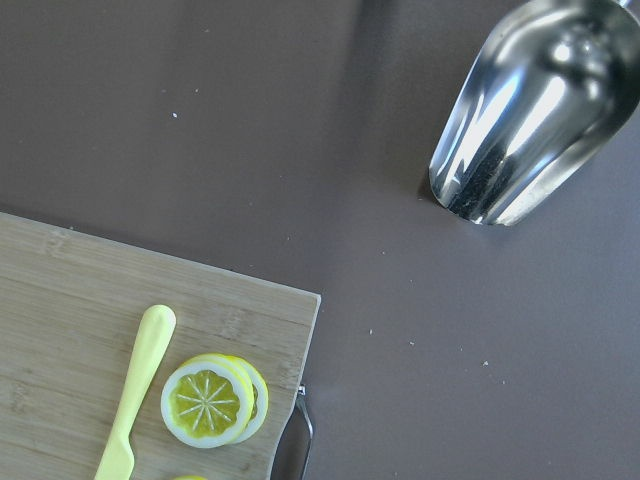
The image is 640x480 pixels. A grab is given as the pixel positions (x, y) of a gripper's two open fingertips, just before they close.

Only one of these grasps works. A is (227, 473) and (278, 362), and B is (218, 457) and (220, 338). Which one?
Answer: B

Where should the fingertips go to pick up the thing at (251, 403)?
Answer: [[167, 356], [266, 443]]

